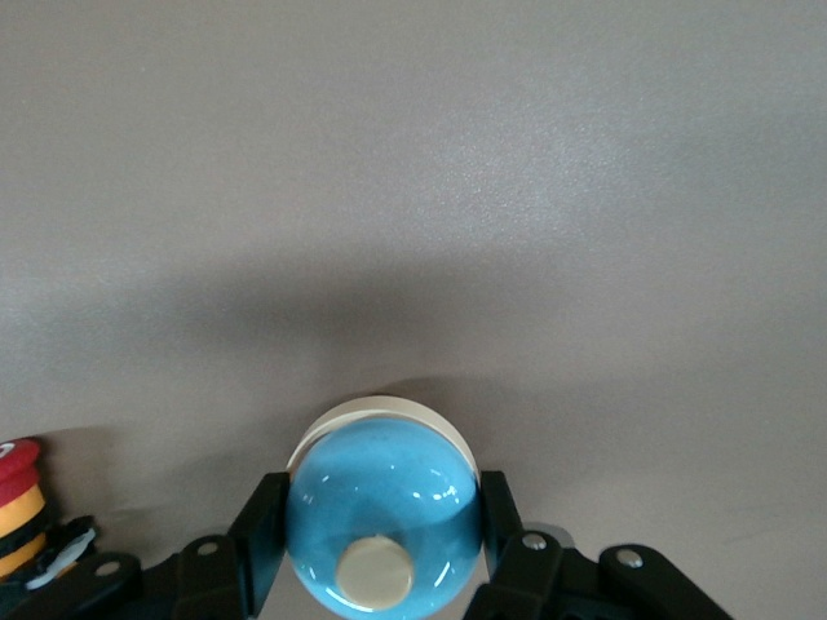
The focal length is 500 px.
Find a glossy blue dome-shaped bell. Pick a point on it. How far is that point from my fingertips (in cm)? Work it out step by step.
Where the fingertips would meet: pixel (383, 494), depth ≈ 16.4 cm
Glossy blue dome-shaped bell: pixel (383, 503), depth ≈ 12.9 cm
Ahead = object depth - fingertip depth = 12.9 - 16.4 = -3.5 cm
Right of the fingertips ≈ 0.2 cm
Down from the fingertips ≈ -1.0 cm
Distance = √(ahead² + right² + down²) = √((-3.5)² + 0.2² + (-1.0)²) = 3.6 cm
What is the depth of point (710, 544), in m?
0.183
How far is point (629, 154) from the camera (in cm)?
16.4
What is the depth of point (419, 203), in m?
0.168
